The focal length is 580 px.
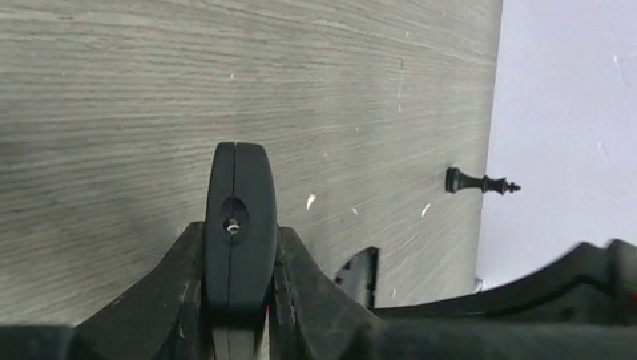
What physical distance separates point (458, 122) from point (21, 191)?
0.50 m

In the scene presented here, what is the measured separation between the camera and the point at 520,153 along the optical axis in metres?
0.77

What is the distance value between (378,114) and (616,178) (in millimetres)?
479

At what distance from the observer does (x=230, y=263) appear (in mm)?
103

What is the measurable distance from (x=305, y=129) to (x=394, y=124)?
138 mm

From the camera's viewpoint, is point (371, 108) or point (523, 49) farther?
point (523, 49)

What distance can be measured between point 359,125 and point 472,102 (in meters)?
0.33

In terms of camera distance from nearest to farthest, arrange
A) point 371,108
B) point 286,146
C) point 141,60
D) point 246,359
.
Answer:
point 246,359 < point 141,60 < point 286,146 < point 371,108

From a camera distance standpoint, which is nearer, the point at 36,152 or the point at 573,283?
the point at 36,152

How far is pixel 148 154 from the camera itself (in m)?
0.18

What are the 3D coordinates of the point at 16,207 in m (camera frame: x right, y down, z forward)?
(-0.077, 0.007, 0.139)

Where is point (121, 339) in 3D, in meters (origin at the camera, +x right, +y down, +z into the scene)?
(-0.026, 0.021, 0.074)

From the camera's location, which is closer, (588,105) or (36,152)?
(36,152)

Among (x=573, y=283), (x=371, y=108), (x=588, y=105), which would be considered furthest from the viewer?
(x=588, y=105)

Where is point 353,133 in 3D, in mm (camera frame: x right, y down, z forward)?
(19, -27, 339)

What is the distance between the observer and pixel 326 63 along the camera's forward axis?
0.970 ft

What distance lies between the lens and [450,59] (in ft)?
1.72

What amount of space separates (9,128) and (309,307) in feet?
0.30

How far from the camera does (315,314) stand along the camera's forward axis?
3.50 inches

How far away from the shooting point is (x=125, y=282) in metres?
0.18

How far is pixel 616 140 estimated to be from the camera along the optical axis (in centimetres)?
72.8

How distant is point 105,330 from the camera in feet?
0.26

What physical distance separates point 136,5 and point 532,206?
0.69 meters
